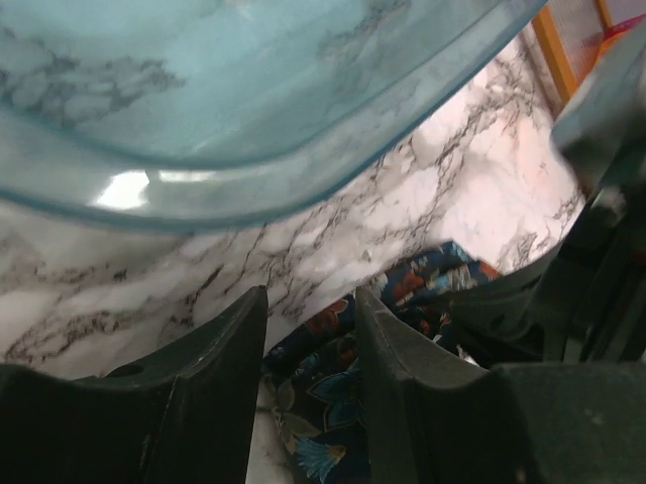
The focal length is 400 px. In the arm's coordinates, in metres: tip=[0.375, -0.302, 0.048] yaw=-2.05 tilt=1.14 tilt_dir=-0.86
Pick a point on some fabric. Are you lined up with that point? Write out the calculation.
Fabric: pixel (310, 370)
Spot straight below the gripper: (269, 297)
Gap right in the image ≈ 0.016 m
Gap up in the image ≈ -0.031 m
Image right, in the arm's axes = (cos(yaw), sin(yaw)) = (cos(-2.05), sin(-2.05)) = (-0.461, -0.887)
Image up, in the arm's axes = (-sin(yaw), cos(yaw)) = (0.887, -0.461)
Move = gap right * image right + gap up * image up = 0.016 * (-0.461, -0.887) + (-0.031) * (0.887, -0.461) = (-0.035, 0.000) m
New position = tip + move = (0.375, -0.302) + (-0.035, 0.000) = (0.340, -0.302) m
Length of the move = sqrt((-0.035)^2 + 0.000^2) = 0.035 m
Lined up (within 0.02 m)? 0.035 >= 0.02, so no
